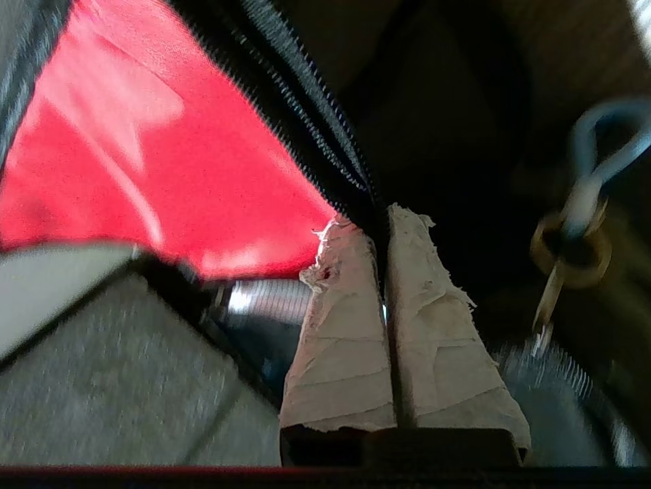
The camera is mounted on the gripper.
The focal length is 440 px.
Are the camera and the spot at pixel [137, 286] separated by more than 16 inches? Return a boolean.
true
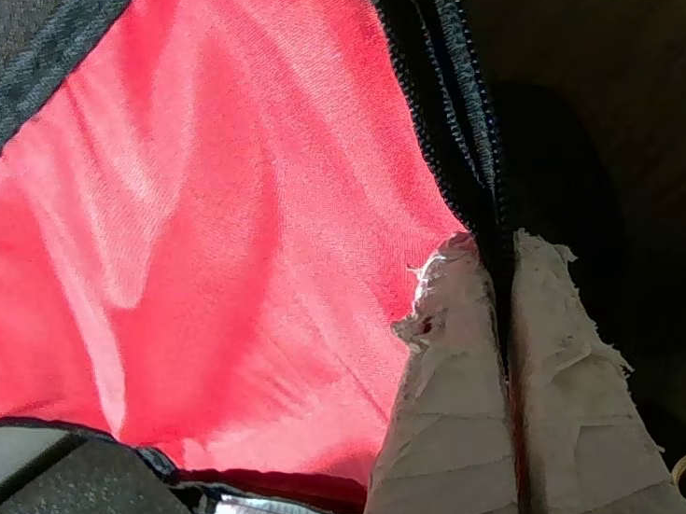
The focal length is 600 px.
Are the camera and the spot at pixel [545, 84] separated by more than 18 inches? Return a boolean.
false
